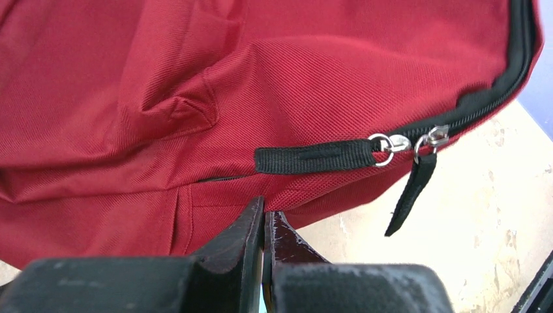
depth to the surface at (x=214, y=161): 18.7 centimetres
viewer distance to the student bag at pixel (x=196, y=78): 18.0 centimetres
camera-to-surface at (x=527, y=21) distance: 16.0 centimetres
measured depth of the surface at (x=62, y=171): 20.2 centimetres
